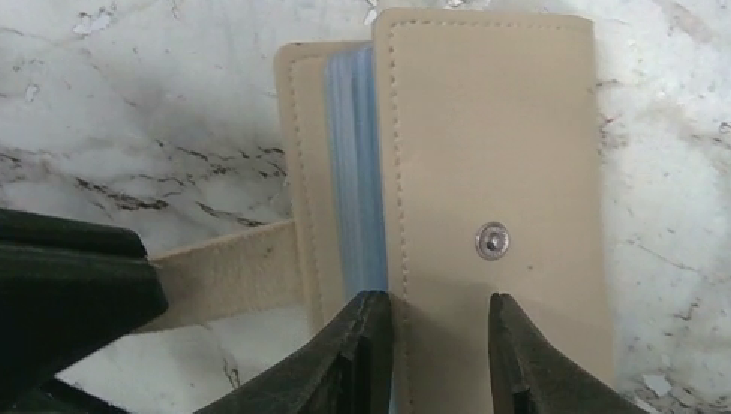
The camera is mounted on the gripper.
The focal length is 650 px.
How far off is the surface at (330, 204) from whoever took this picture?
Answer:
About 16.0cm from the camera.
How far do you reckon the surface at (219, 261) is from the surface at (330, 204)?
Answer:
Around 2.9cm.
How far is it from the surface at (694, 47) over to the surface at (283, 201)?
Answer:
They're about 12.8cm apart.
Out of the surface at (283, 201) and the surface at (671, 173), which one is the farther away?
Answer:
The surface at (283, 201) sits farther back.
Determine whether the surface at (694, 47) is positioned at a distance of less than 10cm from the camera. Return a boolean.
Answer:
False
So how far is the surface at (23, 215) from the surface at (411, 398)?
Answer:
That's roughly 8.7cm.
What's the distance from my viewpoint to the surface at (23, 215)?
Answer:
I'd say 13.4cm.
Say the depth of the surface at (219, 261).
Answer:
Looks like 16.0cm.
